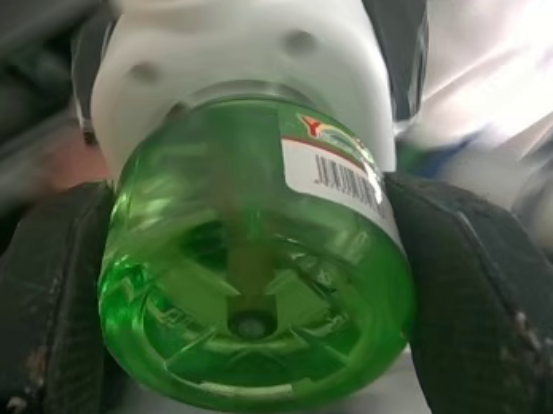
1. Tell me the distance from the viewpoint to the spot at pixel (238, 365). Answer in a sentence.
Along the camera's viewing axis, the spot at pixel (238, 365) is 9.0 centimetres out.
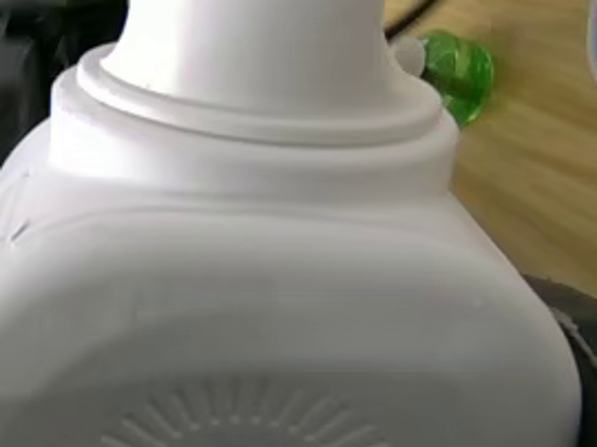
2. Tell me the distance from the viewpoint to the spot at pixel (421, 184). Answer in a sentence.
Along the camera's viewing axis, the spot at pixel (421, 184) is 7.7 centimetres out.
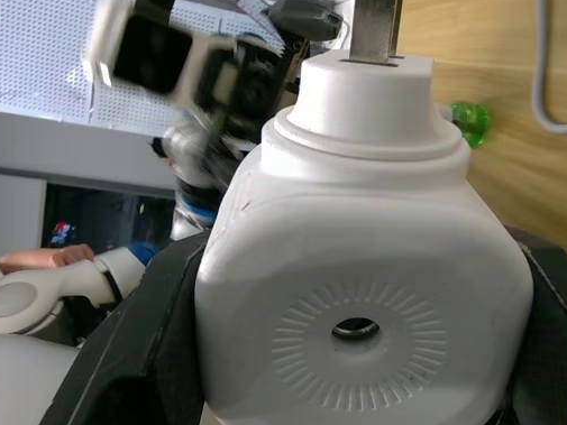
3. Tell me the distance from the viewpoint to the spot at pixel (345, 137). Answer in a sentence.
Along the camera's viewing axis, the spot at pixel (345, 137) is 6.9 centimetres out.
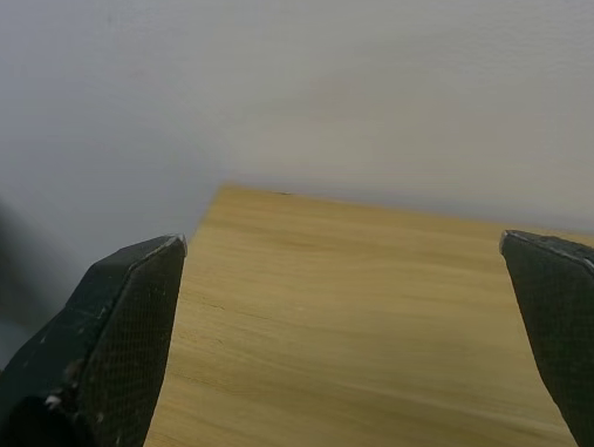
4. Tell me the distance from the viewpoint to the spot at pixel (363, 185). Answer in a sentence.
Along the camera's viewing axis, the spot at pixel (363, 185) is 28.5 centimetres out.
